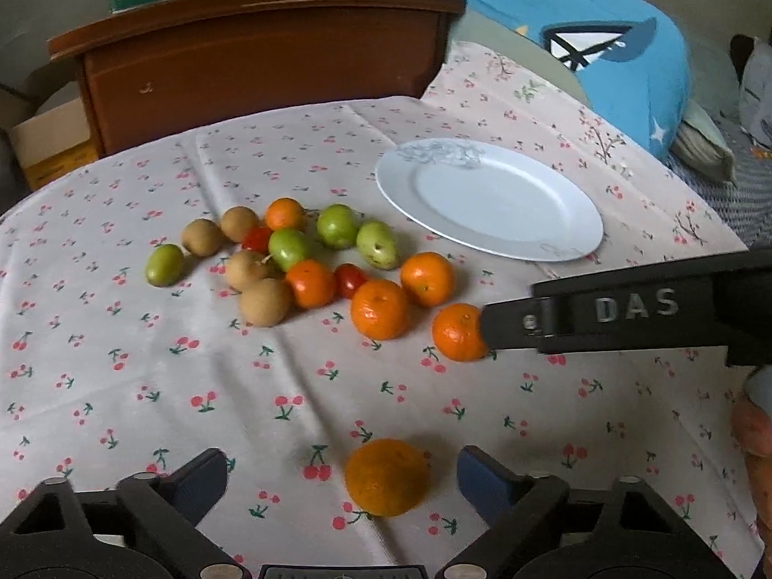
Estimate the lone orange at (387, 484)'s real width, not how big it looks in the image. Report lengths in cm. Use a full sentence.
The span of the lone orange at (387, 484) from edge to edge is 3.7 cm.
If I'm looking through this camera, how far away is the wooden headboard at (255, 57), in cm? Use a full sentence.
The distance between the lens and the wooden headboard at (255, 57) is 38.3 cm.
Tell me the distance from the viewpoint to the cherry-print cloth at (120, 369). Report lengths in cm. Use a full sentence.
The camera sees the cherry-print cloth at (120, 369) at a depth of 21.9 cm.
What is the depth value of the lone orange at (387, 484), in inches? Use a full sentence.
Relative to the camera, the lone orange at (387, 484) sits at a depth of 6.2 in.
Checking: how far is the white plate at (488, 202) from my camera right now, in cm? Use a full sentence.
The range from the camera to the white plate at (488, 202) is 33.3 cm.
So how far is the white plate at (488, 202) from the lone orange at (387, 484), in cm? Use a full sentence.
The segment joining the white plate at (488, 202) and the lone orange at (387, 484) has a length of 27.6 cm.
